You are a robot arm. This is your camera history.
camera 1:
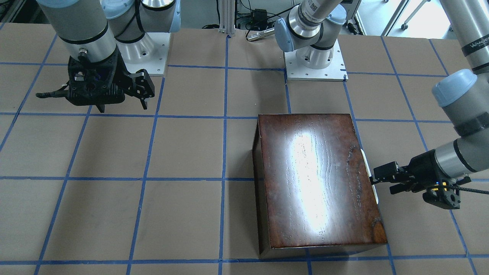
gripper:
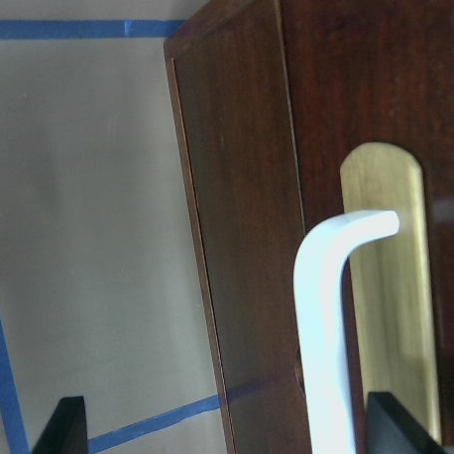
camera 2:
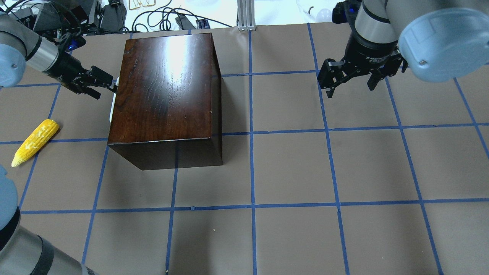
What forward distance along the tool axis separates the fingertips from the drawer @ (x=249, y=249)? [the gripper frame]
7.5 centimeters

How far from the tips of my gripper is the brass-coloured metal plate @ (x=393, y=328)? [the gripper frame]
6.2 centimeters

